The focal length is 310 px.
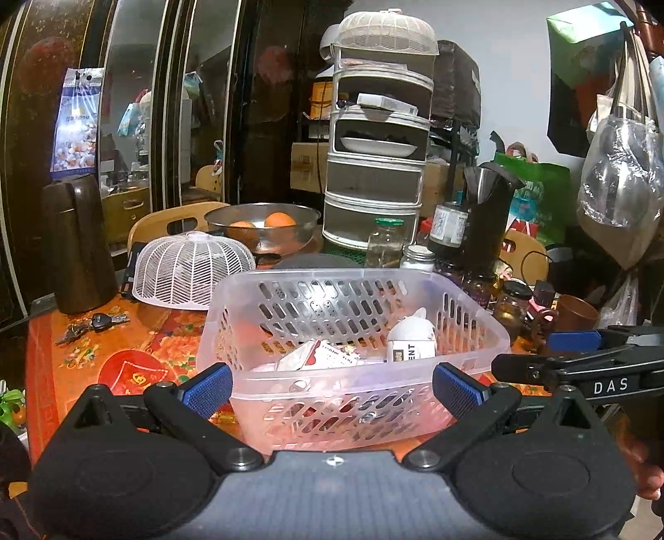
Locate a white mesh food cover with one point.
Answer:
[191,270]

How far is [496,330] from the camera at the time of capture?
0.283m

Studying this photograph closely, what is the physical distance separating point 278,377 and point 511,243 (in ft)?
3.340

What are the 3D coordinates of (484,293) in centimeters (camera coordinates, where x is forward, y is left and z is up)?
(49.4, -26.6, 0.1)

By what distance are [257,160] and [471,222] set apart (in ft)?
3.354

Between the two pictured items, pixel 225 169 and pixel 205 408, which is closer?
pixel 205 408

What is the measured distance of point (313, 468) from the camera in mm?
56

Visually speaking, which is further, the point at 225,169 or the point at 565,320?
the point at 225,169

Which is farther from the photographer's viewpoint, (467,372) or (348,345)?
(348,345)

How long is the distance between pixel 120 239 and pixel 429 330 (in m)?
1.359

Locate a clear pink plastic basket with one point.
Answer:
[477, 332]

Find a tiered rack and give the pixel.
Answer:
(379,137)

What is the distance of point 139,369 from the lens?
363 millimetres

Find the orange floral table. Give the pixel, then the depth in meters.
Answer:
(83, 352), 0.365 meters

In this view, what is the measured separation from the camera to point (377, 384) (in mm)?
219

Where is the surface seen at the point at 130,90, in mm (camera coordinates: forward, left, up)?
(1668, 1617, 1624)

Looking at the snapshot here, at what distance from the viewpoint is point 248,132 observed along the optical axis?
1147mm

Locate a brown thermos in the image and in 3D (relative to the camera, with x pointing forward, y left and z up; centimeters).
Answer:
(76, 245), at (41.4, 46.7, 8.7)

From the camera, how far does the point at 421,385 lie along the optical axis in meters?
0.253

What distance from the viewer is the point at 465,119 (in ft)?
3.075

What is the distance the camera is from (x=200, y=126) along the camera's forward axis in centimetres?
194.5

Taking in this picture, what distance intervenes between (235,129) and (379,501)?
52.34 inches
